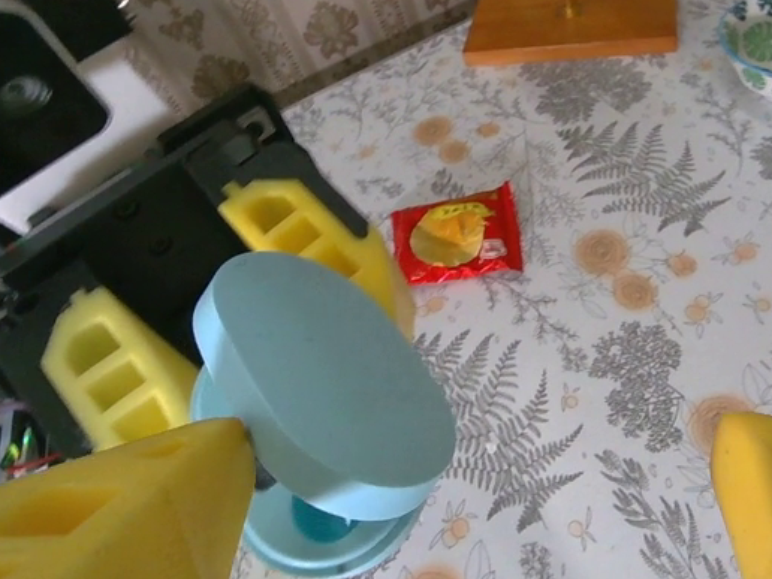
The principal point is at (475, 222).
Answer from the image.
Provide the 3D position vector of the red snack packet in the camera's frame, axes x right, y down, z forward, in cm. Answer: (-1.4, 1.3, 45.4)
